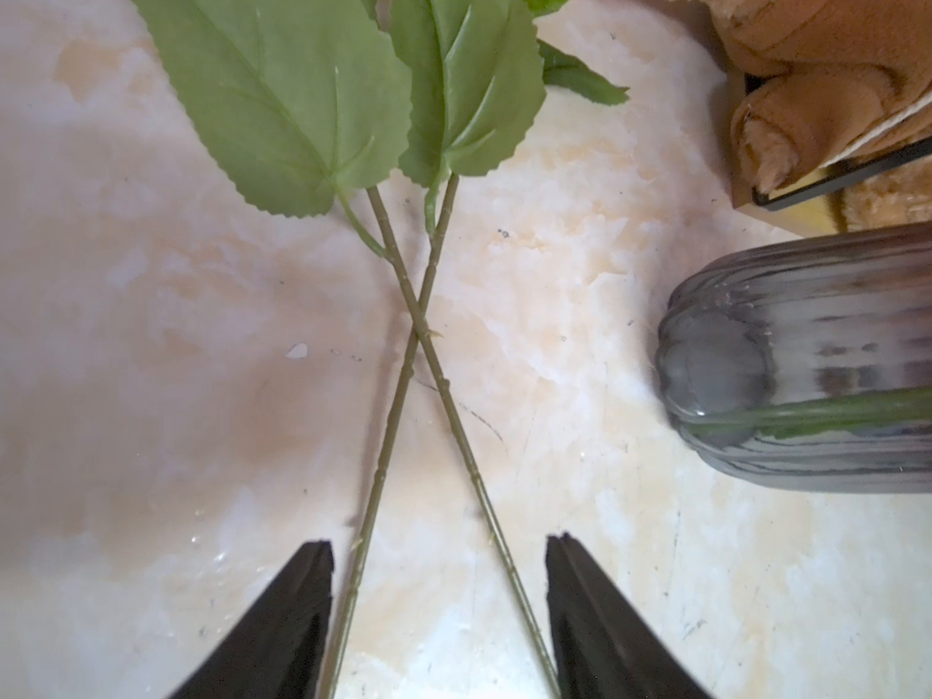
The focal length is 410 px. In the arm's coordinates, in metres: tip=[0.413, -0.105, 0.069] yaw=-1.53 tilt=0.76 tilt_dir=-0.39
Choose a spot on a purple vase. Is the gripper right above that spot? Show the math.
Purple vase: pixel (835, 358)
Spot straight below the gripper: (379, 512)
Gap right in the picture ≈ 0.138 m
Gap up in the picture ≈ 0.048 m
Picture right, in the arm's axes = (cos(yaw), sin(yaw)) = (cos(-1.53), sin(-1.53)) = (0.041, -0.999)
Picture up, in the arm's axes = (-sin(yaw), cos(yaw)) = (0.999, 0.041)
Move = gap right × picture right + gap up × picture up = 0.138 × (0.041, -0.999) + 0.048 × (0.999, 0.041) = (0.054, -0.136) m
Target = tip + move = (0.413, -0.105) + (0.054, -0.136) = (0.467, -0.241) m
Length of the move = √(0.054² + (-0.136)²) = 0.146 m
Lined up (within 0.02 m)? 0.146 ≥ 0.02, so no
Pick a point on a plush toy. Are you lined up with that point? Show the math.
Plush toy: pixel (835, 61)
Spot straight below the gripper: (379, 512)
Gap right in the picture ≈ 0.206 m
Gap up in the picture ≈ 0.190 m
Picture right, in the arm's axes = (cos(yaw), sin(yaw)) = (cos(-1.53), sin(-1.53)) = (0.041, -0.999)
Picture up, in the arm's axes = (-sin(yaw), cos(yaw)) = (0.999, 0.041)
Move = gap right × picture right + gap up × picture up = 0.206 × (0.041, -0.999) + 0.190 × (0.999, 0.041) = (0.198, -0.198) m
Target = tip + move = (0.413, -0.105) + (0.198, -0.198) = (0.611, -0.303) m
Length of the move = √(0.198² + (-0.198)²) = 0.280 m
Lined up (within 0.02 m)? 0.280 ≥ 0.02, so no
